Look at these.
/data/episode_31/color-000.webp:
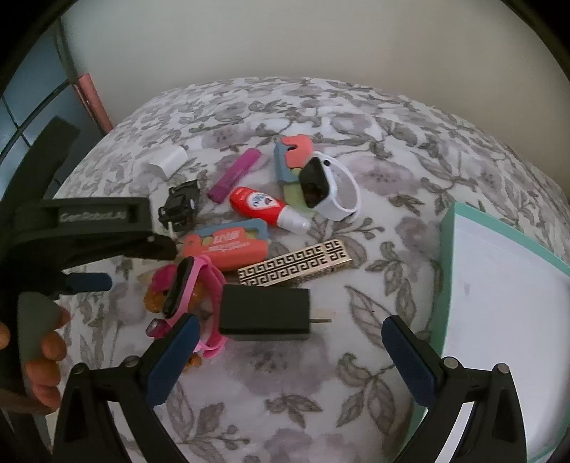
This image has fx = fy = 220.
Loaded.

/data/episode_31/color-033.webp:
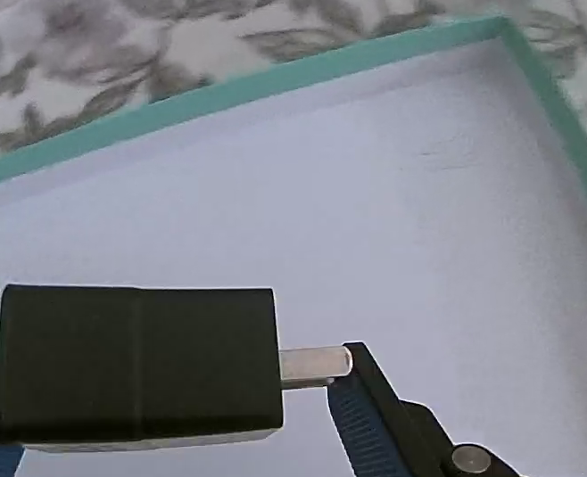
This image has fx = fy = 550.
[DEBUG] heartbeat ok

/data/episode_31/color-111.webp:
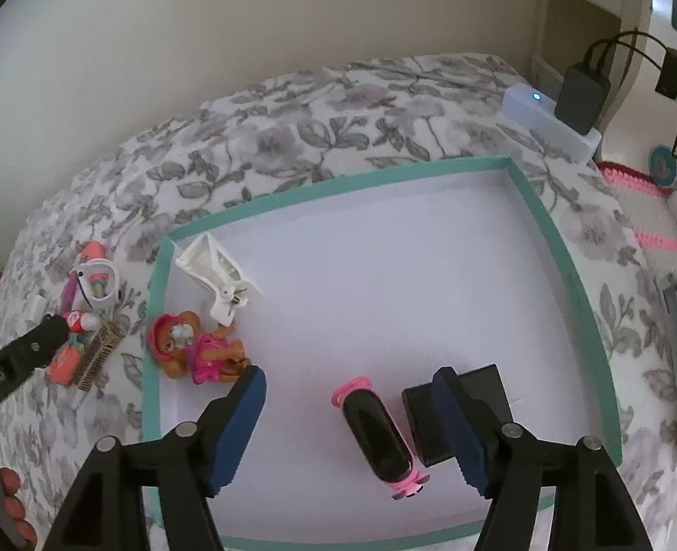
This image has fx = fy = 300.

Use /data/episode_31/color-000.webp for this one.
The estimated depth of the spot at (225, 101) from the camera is 13.7 in.
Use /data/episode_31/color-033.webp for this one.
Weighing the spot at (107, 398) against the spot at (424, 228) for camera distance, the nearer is the spot at (107, 398).
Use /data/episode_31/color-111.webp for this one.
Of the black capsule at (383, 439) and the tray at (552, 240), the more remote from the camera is the tray.
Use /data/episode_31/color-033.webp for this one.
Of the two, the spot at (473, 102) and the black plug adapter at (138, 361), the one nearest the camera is the black plug adapter at (138, 361).
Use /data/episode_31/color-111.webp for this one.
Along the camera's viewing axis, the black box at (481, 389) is 5.0 in out.
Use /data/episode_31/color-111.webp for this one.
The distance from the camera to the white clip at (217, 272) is 6.7 in.
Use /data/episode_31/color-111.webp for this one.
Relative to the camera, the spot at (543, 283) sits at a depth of 6.7 in.
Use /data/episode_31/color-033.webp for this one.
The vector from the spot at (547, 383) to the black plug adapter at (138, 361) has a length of 5.8 in.
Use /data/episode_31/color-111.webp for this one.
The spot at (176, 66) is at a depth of 14.0 in.
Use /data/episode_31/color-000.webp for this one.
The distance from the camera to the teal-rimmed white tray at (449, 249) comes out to 5.2 in.
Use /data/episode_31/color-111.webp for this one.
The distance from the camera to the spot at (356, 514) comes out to 5.1 in.
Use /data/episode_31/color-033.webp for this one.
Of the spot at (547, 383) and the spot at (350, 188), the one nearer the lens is the spot at (547, 383).
